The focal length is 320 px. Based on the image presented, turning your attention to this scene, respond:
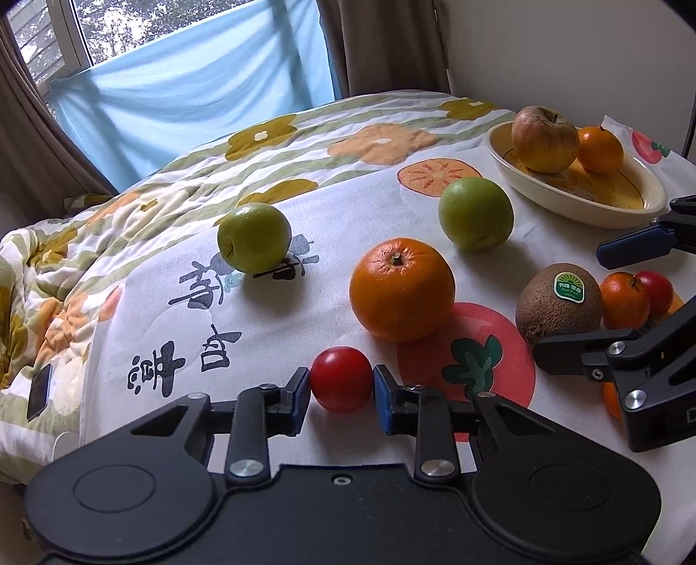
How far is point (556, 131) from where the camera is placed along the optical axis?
215 mm

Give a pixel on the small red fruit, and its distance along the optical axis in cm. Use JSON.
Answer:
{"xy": [342, 378], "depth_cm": 14.1}

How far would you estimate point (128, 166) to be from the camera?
122.3cm

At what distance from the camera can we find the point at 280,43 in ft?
3.64

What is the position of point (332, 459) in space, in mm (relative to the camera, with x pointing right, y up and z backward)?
(-5, -77, -145)

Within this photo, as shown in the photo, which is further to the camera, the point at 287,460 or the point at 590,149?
the point at 590,149

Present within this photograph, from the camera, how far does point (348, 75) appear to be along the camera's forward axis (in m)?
1.20

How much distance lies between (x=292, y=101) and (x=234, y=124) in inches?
11.65

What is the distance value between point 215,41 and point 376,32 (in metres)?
0.71

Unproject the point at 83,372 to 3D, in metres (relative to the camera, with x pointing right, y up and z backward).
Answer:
(-0.503, -0.138, -0.471)

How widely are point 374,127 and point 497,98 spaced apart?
0.62m

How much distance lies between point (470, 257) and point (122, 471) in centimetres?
22.4

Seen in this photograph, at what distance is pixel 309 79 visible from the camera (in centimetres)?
127.7

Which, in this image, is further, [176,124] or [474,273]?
[176,124]

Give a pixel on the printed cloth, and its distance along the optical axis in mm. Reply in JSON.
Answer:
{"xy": [305, 304], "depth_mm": 216}

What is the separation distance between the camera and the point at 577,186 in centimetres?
24.1

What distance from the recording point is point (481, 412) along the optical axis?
8.5cm

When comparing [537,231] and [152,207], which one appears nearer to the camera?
[537,231]

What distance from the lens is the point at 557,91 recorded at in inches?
28.16
